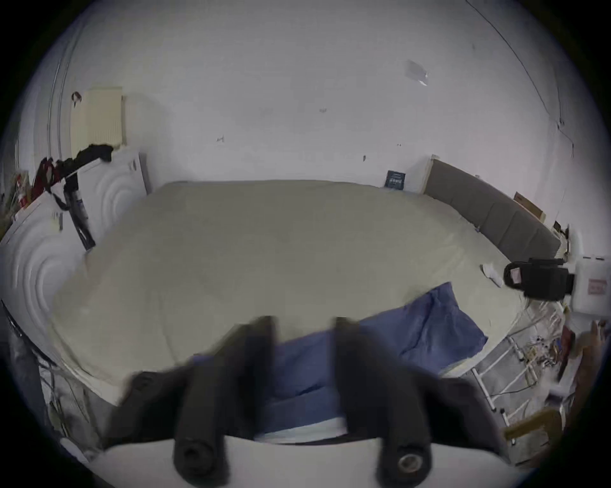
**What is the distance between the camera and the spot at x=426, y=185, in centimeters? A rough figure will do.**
120

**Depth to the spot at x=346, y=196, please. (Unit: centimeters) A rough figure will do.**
92

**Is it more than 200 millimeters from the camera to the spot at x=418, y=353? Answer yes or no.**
Yes

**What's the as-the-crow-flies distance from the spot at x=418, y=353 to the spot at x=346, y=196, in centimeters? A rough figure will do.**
81

